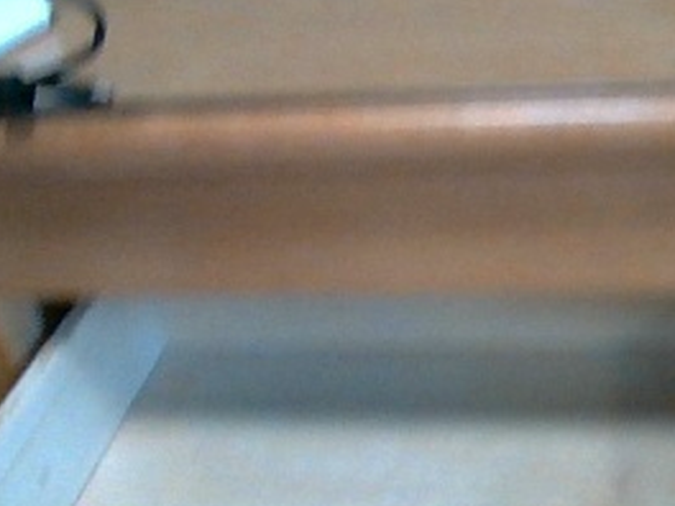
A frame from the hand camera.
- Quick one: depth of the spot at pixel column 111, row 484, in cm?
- 51.7 cm.
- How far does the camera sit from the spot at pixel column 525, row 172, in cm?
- 38.0 cm.
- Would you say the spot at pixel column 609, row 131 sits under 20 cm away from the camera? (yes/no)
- No.
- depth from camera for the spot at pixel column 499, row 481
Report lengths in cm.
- 46.6 cm.
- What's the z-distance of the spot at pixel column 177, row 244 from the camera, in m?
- 0.436 m.
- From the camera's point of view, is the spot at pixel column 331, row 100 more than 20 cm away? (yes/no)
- Yes.
